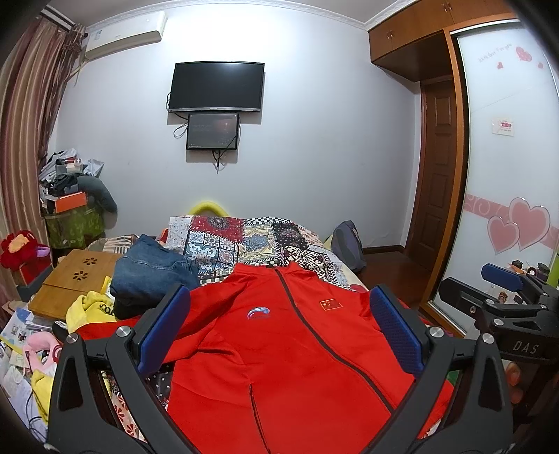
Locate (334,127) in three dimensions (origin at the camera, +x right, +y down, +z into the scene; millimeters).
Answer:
(482, -853, 1705)

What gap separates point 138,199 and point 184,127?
71.0cm

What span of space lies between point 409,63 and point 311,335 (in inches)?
89.78

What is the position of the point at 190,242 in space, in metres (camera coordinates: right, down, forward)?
(-0.355, 0.067, 0.798)

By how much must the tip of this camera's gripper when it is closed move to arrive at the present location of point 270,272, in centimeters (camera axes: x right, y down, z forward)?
(-3.0, 11.1, 52.4)

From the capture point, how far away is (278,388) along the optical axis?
0.889 ft

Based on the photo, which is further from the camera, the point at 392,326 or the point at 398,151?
the point at 398,151

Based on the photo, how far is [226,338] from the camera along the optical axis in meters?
0.41

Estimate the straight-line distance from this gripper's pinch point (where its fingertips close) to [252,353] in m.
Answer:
0.32

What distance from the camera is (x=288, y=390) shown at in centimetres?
26.6

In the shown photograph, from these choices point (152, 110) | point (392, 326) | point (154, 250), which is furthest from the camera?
point (152, 110)

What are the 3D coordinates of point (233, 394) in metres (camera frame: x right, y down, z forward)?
(-0.073, 0.269, 0.257)

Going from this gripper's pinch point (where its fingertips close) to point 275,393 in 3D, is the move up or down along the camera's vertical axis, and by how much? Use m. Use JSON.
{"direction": "down", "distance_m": 0.228}

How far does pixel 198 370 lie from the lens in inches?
12.17

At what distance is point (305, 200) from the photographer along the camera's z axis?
185.7cm

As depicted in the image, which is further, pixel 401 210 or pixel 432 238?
pixel 401 210

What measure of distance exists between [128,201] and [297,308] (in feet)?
5.60

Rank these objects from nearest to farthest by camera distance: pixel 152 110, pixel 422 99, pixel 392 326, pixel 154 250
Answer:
pixel 392 326
pixel 154 250
pixel 152 110
pixel 422 99

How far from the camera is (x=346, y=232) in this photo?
183.1 centimetres

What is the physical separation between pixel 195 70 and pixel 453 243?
2203 mm

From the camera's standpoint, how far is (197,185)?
161.8 cm

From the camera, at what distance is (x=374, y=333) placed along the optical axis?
0.43 meters

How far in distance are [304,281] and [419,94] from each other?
2453 millimetres

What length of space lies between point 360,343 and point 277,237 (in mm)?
620

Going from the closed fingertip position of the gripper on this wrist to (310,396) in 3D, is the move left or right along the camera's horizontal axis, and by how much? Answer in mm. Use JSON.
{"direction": "right", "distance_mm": 47}

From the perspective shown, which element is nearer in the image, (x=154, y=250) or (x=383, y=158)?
(x=154, y=250)

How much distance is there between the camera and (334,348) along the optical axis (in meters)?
0.38
